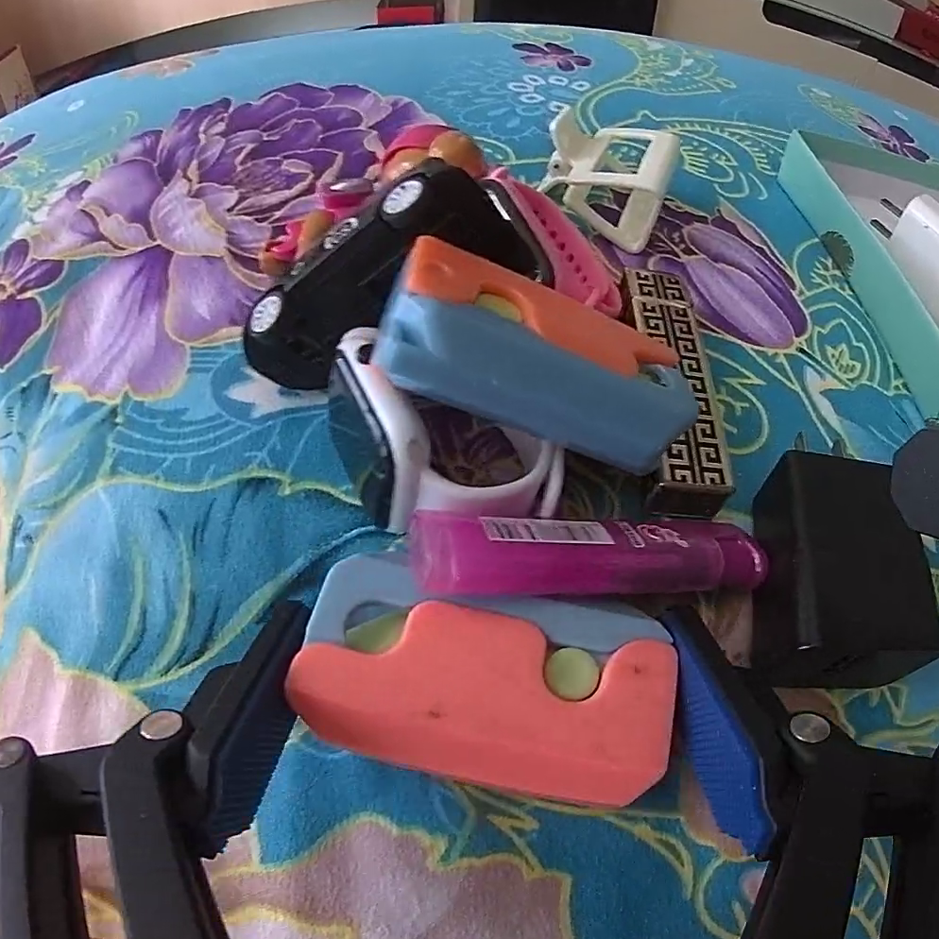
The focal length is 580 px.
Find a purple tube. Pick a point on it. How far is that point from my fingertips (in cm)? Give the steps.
Where the fingertips would meet: at (478, 605), depth ≈ 13.1 cm
Purple tube: at (460, 554), depth ≈ 9.9 cm
Forward = object depth - fingertip depth = 9.9 - 13.1 = -3.2 cm
Right of the fingertips ≈ -0.3 cm
Down from the fingertips ≈ -1.8 cm
Straight-line distance = √(forward² + right² + down²) = √((-3.2)² + (-0.3)² + (-1.8)²) = 3.7 cm
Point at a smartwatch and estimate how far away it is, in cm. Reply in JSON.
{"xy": [382, 438], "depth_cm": 11.2}
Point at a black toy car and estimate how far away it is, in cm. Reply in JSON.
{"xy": [334, 293], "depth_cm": 13.2}
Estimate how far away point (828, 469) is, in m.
0.117
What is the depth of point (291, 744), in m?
0.105
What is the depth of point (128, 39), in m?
0.958
